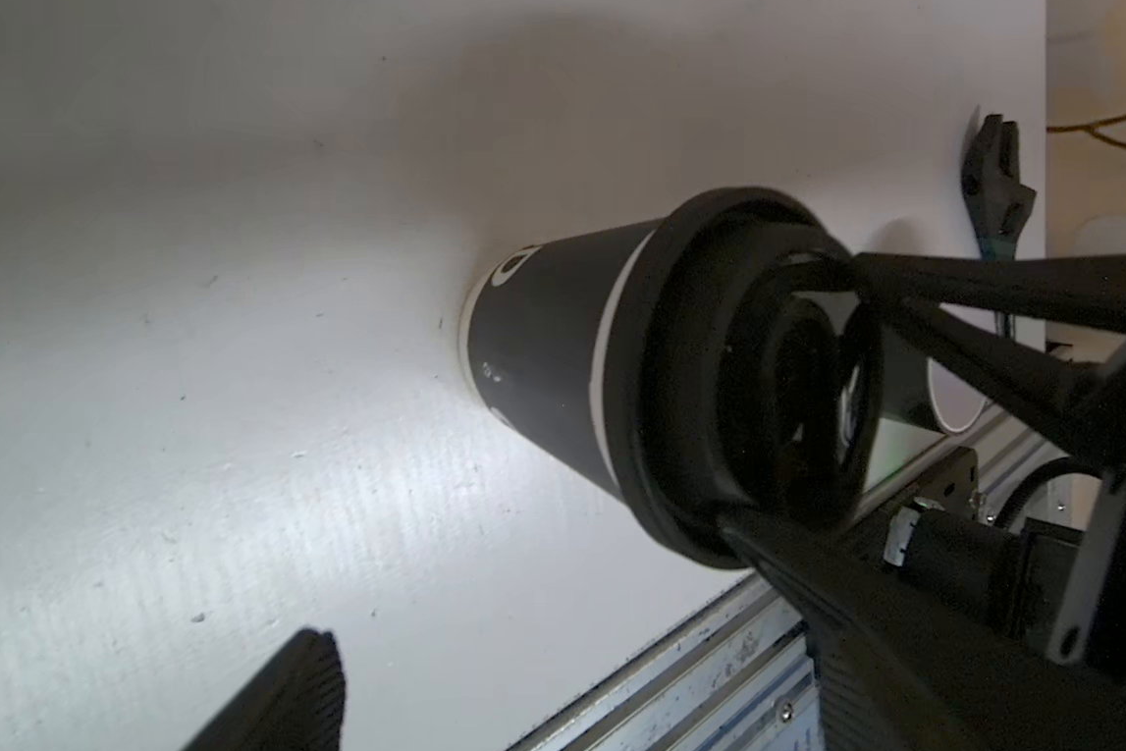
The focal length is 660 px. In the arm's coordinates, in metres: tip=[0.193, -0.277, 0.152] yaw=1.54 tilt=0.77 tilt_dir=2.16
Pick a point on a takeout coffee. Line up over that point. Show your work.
Takeout coffee: pixel (554, 344)
Going straight down, the gripper lands at: (296, 457)
Error right in the picture ~ 0.042 m
Error up in the picture ~ 0.037 m
Picture right, in the arm's axes = (cos(yaw), sin(yaw)) = (cos(1.54), sin(1.54)) = (0.031, 1.000)
Picture up, in the arm's axes = (-sin(yaw), cos(yaw)) = (-1.000, 0.031)
Move = error right * picture right + error up * picture up = 0.042 * (0.031, 1.000) + 0.037 * (-1.000, 0.031) = (-0.036, 0.043) m
Goal = tip + move = (0.193, -0.277) + (-0.036, 0.043) = (0.157, -0.234) m
Length of the move = sqrt((-0.036)**2 + 0.043**2) = 0.056 m
Lined up before moving (within 0.02 m)? 0.056 >= 0.02, so no
